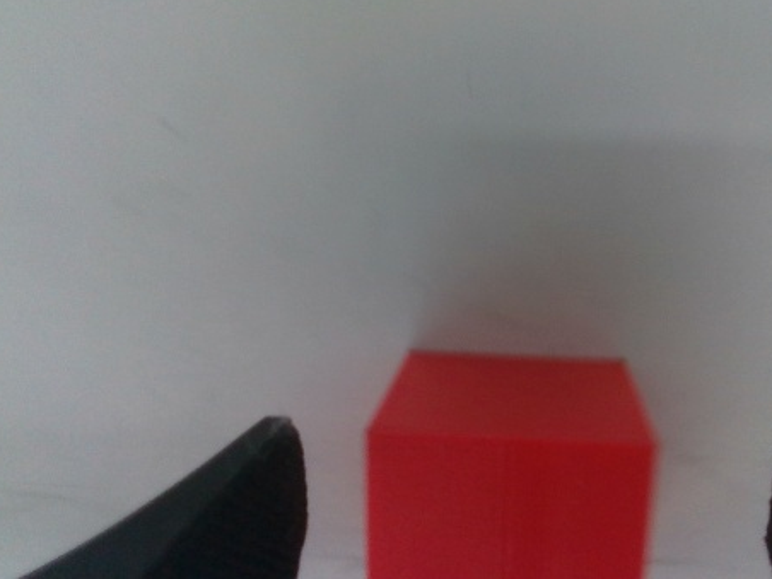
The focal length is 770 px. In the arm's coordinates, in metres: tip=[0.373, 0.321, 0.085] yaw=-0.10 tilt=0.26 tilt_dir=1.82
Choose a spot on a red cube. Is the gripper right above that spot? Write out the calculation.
Red cube: at (509, 460)
Going straight down, the gripper lands at: (543, 428)
Error right in the image ≈ -0.006 m
Error up in the image ≈ -0.007 m
Image right, in the arm's axes = (cos(yaw), sin(yaw)) = (cos(-0.10), sin(-0.10)) = (0.995, -0.100)
Image up, in the arm's axes = (-sin(yaw), cos(yaw)) = (0.100, 0.995)
Move = error right × image right + error up × image up = -0.006 × (0.995, -0.100) + (-0.007) × (0.100, 0.995) = (-0.007, -0.006) m
Goal = tip + move = (0.373, 0.321) + (-0.007, -0.006) = (0.366, 0.315) m
Distance to move = √((-0.007)² + (-0.006)²) = 0.009 m
Lined up (within 0.02 m)? 0.009 < 0.02, so yes
